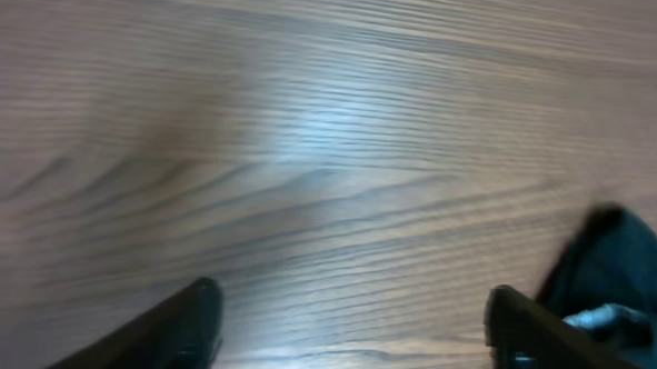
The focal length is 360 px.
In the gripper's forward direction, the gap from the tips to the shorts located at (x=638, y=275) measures 160 mm.
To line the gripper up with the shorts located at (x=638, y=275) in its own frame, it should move 236 mm right and 138 mm down.
